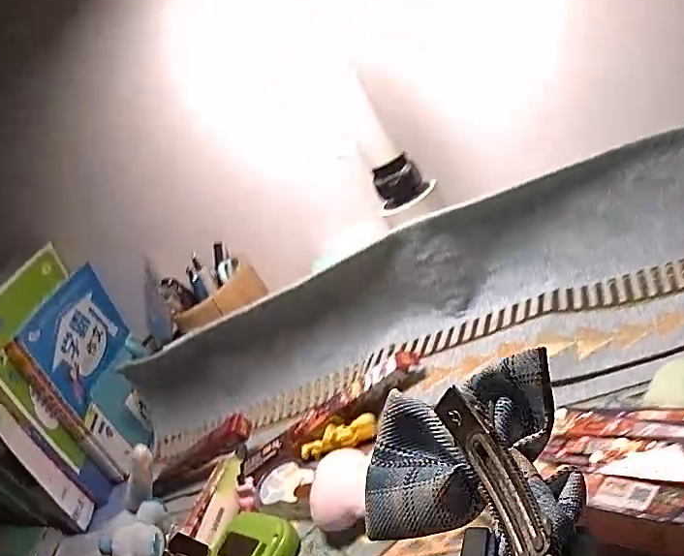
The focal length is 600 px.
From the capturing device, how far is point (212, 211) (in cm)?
59.1

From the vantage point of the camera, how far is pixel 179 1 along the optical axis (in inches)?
19.83

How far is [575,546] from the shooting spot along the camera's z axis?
0.089 m

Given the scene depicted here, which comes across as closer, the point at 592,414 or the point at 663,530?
the point at 663,530

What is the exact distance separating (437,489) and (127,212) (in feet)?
1.926

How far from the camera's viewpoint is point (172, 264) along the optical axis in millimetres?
639

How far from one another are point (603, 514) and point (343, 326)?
1.027 feet

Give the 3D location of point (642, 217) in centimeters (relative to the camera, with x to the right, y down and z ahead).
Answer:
(20.9, -4.9, 38.7)

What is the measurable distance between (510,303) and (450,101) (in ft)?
0.565

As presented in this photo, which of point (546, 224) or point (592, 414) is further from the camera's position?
point (546, 224)

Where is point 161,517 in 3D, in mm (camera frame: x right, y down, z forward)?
(-142, 165, 405)

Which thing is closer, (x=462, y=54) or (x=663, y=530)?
(x=663, y=530)

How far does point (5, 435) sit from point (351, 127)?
0.464m

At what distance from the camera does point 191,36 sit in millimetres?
516

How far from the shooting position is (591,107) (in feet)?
1.400

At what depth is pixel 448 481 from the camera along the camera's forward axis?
12.0 centimetres

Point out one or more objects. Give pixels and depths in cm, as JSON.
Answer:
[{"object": "blue checked bow hair clip", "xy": [471, 474], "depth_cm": 11.6}]

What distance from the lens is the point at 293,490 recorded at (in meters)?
0.381
